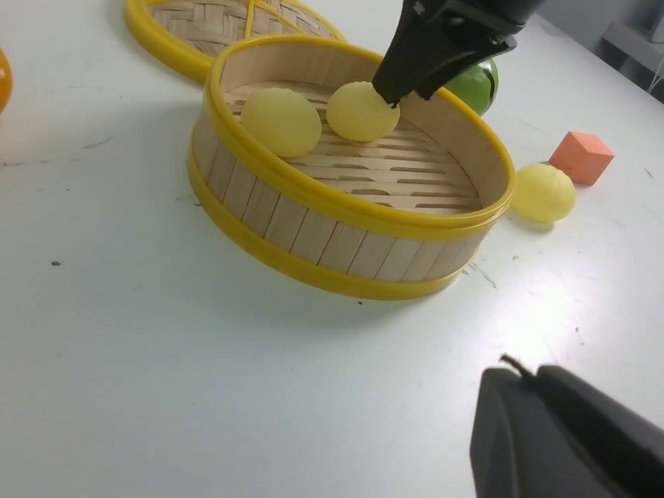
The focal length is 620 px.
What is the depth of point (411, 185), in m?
0.438
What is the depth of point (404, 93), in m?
0.413
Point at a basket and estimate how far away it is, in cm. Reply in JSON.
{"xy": [367, 216], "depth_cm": 34.6}
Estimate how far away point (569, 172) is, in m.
0.595
